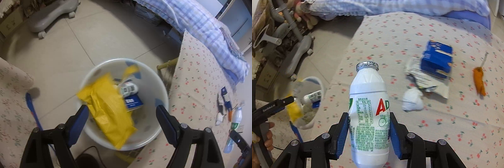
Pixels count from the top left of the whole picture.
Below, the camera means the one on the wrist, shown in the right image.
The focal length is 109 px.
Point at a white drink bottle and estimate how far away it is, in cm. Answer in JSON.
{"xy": [369, 115], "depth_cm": 10.1}
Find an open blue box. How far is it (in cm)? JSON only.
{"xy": [436, 59], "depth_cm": 15.7}
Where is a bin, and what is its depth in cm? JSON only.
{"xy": [320, 85], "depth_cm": 31.6}
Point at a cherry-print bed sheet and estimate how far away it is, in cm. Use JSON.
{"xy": [447, 131], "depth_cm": 14.5}
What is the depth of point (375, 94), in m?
0.103
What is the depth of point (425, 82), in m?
0.176
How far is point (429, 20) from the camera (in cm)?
25.4
